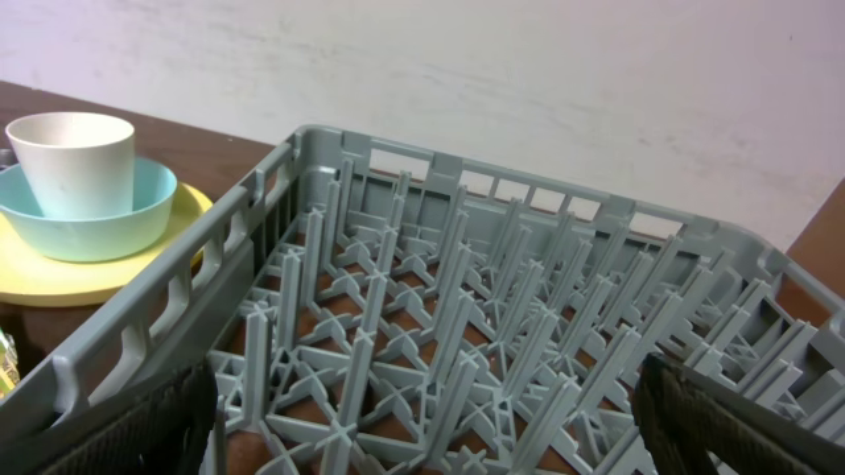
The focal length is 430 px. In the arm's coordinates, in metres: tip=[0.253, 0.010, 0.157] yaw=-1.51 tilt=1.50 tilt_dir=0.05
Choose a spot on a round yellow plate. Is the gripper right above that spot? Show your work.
Round yellow plate: pixel (42, 283)
Where the gripper would land: below the picture
Offset right in the picture ~ -0.243 m
Offset up in the picture ~ 0.177 m
Picture right, in the arm's axes = (cos(yaw), sin(yaw)) = (cos(-1.51), sin(-1.51)) = (0.061, -0.998)
Picture up, in the arm's axes = (-sin(yaw), cos(yaw)) = (0.998, 0.061)
Move = offset right * picture right + offset up * picture up = -0.243 * (0.061, -0.998) + 0.177 * (0.998, 0.061) = (0.162, 0.253) m
Target = tip + move = (0.253, 0.010) + (0.162, 0.253) = (0.415, 0.263) m
Length of the move = sqrt(0.162**2 + 0.253**2) = 0.300 m
Lined up (within 0.02 m)? 0.300 >= 0.02, so no
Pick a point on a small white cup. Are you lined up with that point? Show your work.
Small white cup: pixel (71, 164)
Where the gripper would land: below the picture
Offset right in the picture ~ -0.237 m
Offset up in the picture ~ 0.219 m
Picture right, in the arm's axes = (cos(yaw), sin(yaw)) = (cos(-1.51), sin(-1.51)) = (0.061, -0.998)
Picture up, in the arm's axes = (-sin(yaw), cos(yaw)) = (0.998, 0.061)
Move = offset right * picture right + offset up * picture up = -0.237 * (0.061, -0.998) + 0.219 * (0.998, 0.061) = (0.204, 0.250) m
Target = tip + move = (0.253, 0.010) + (0.204, 0.250) = (0.457, 0.260) m
Length of the move = sqrt(0.204**2 + 0.250**2) = 0.323 m
Lined up (within 0.02 m)? 0.323 >= 0.02, so no
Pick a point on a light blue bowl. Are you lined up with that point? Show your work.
Light blue bowl: pixel (98, 239)
Where the gripper would land: below the picture
Offset right in the picture ~ -0.215 m
Offset up in the picture ~ 0.199 m
Picture right, in the arm's axes = (cos(yaw), sin(yaw)) = (cos(-1.51), sin(-1.51)) = (0.061, -0.998)
Picture up, in the arm's axes = (-sin(yaw), cos(yaw)) = (0.998, 0.061)
Move = offset right * picture right + offset up * picture up = -0.215 * (0.061, -0.998) + 0.199 * (0.998, 0.061) = (0.185, 0.227) m
Target = tip + move = (0.253, 0.010) + (0.185, 0.227) = (0.438, 0.237) m
Length of the move = sqrt(0.185**2 + 0.227**2) = 0.293 m
Lined up (within 0.02 m)? 0.293 >= 0.02, so no
